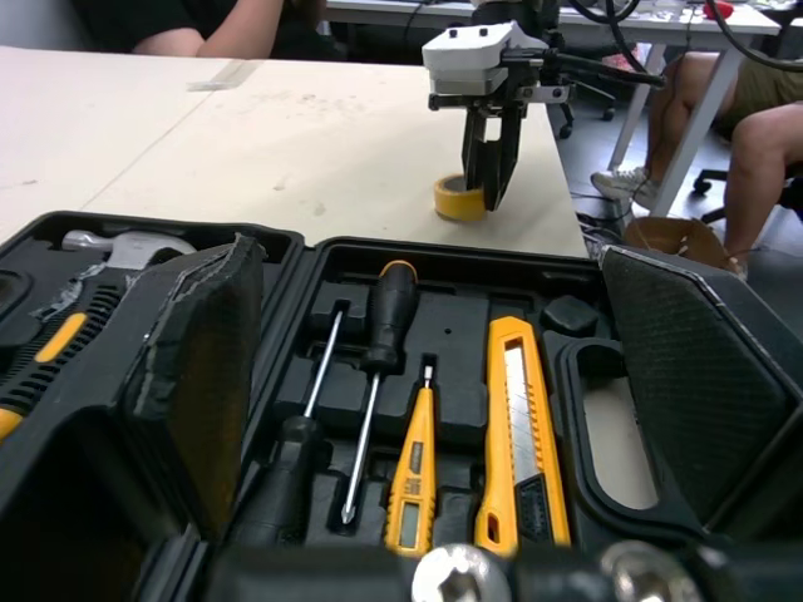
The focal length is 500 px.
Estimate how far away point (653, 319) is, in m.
0.08
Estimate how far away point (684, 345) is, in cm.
7.2
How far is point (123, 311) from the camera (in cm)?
6.4
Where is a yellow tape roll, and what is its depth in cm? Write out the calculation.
Location: (458, 203)
Edge pixels: (434, 197), (482, 197)
Size in pixels = 482 − 434 = 48 px
Real size ≈ 3.8 cm
Depth = focal length × real size / size in pixels = 500 × 3.8 / 48 = 39.6 cm
